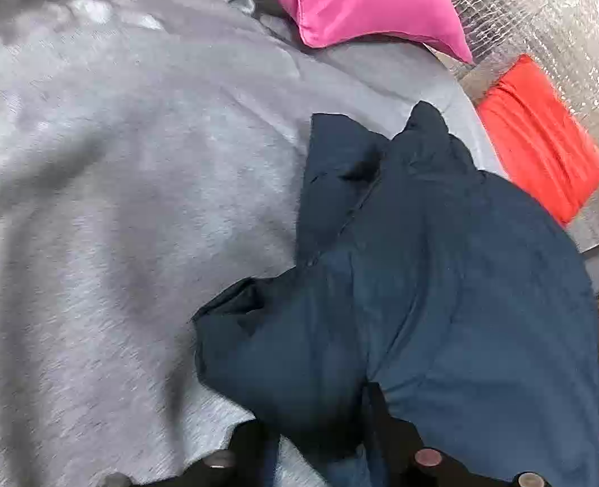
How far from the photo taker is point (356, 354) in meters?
0.114

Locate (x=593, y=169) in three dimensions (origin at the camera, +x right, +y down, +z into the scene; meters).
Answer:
(0.767, -0.243, 0.663)

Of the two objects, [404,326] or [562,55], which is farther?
[562,55]

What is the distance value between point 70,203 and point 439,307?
0.174 m

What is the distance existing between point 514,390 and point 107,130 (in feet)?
0.824

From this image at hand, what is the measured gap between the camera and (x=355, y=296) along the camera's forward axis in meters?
0.123

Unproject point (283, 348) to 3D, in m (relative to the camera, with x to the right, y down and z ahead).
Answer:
(-0.005, 0.033, 0.107)

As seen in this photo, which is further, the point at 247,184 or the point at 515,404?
the point at 247,184

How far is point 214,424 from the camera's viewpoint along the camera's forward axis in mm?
118

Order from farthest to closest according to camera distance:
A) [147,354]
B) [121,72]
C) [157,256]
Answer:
[121,72] > [157,256] > [147,354]

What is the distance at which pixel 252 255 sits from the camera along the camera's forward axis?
0.586 feet

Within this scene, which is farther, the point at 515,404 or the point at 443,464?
the point at 515,404

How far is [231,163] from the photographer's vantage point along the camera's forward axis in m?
0.204

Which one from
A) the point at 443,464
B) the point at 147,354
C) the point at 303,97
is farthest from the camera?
the point at 303,97

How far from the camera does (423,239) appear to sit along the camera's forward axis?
0.507ft

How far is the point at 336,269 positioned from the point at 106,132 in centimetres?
14.5

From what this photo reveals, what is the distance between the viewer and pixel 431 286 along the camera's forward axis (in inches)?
5.57

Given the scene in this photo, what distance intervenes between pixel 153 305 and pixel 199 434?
0.057m

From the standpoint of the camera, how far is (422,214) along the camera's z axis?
0.164 metres

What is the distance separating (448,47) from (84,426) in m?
0.611

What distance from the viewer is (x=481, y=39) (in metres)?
0.710

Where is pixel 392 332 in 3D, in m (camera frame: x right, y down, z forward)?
(0.035, 0.033, 0.124)

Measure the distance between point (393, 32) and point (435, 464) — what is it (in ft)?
1.532
